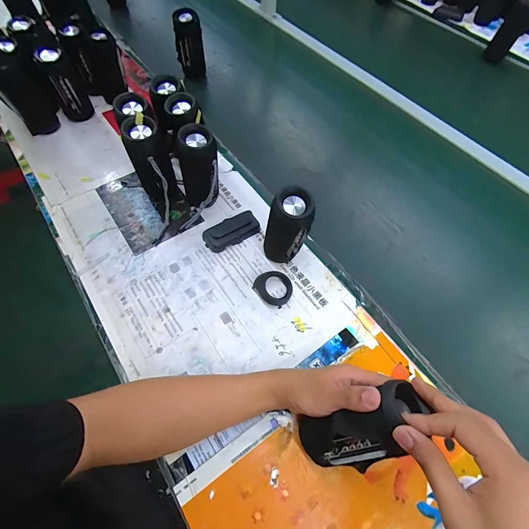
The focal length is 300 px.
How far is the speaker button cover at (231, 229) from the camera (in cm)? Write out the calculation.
Opposite edges: (205, 245), (257, 219)
Actual size ≈ 11.0 cm
Size in the image = sqrt((257 - 205)^2 + (245 - 219)^2) = 58 px
Distance from the camera = focal length * actual size / size in the image = 300 * 11.0 / 58 = 56.9 cm
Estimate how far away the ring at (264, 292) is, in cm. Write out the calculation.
Opposite edges: (259, 275), (287, 303)
Actual size ≈ 6.8 cm
Size in the image = sqrt((287 - 259)^2 + (303 - 275)^2) = 40 px
Distance from the camera = focal length * actual size / size in the image = 300 * 6.8 / 40 = 51.0 cm
